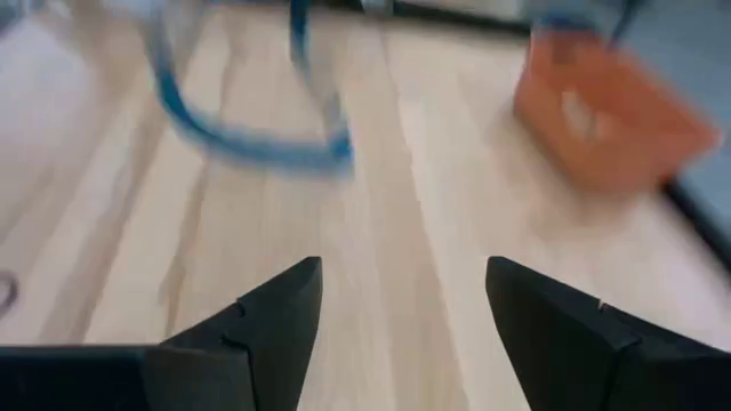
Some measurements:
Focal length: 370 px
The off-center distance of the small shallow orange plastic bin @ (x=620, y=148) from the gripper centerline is 22.5 cm right.
